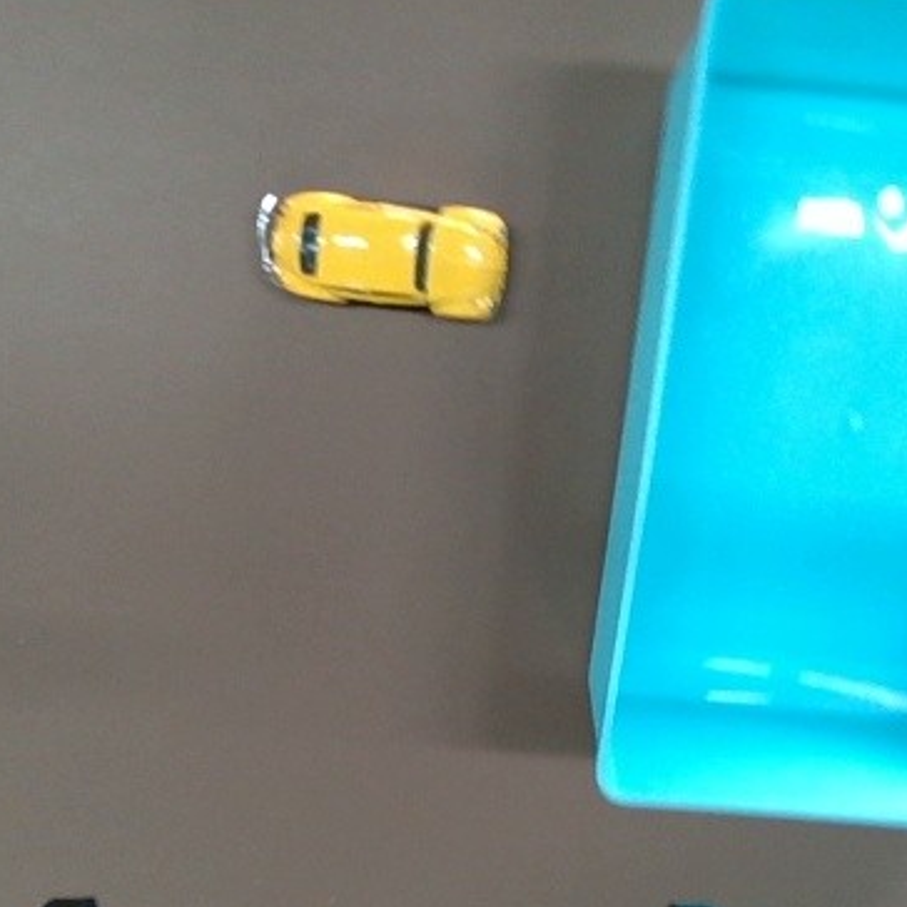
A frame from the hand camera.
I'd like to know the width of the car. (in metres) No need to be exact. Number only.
0.04
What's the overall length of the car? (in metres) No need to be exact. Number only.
0.12
